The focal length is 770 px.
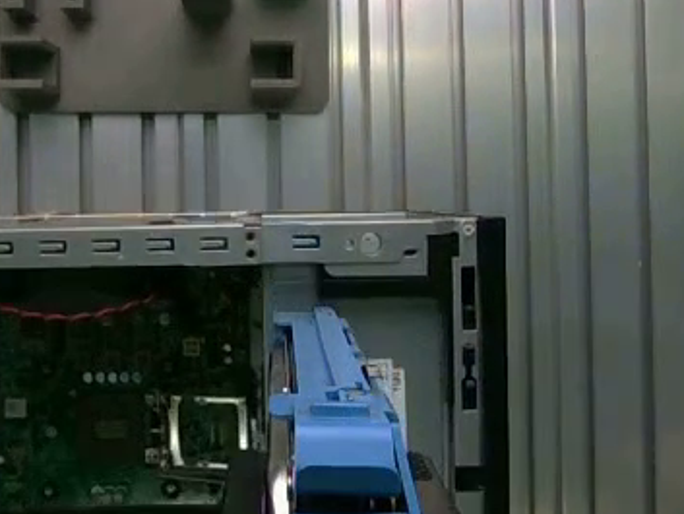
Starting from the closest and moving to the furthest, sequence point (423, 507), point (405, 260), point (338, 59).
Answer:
point (423, 507) < point (405, 260) < point (338, 59)

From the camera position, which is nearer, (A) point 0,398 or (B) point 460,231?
(B) point 460,231

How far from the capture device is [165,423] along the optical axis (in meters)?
0.468

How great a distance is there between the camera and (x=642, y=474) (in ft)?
1.721

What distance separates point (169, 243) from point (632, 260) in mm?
330

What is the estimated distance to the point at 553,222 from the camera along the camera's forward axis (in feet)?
1.664

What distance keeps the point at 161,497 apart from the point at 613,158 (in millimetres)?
357

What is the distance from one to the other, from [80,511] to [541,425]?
294 millimetres

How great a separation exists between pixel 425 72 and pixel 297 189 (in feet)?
0.365

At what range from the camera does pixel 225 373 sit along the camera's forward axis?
0.470 meters

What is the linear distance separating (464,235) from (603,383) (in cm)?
24.1

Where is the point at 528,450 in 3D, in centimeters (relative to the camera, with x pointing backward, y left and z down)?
(-51.6, -11.8, 12.3)

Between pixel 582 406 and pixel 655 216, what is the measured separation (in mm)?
132

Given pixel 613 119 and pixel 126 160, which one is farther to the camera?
pixel 613 119

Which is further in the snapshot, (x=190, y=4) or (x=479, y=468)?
(x=190, y=4)

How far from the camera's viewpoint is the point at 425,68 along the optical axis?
0.491 meters

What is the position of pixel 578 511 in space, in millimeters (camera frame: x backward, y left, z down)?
(-522, -151, 162)

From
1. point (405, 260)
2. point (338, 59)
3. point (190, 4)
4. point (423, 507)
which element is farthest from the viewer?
point (338, 59)

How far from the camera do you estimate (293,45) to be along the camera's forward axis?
43.6 cm

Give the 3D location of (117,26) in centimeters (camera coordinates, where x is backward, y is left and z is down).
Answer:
(-46.0, 14.1, -14.4)

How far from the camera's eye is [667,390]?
0.523 meters

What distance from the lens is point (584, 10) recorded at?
1.640 feet

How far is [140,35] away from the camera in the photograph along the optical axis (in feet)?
1.517
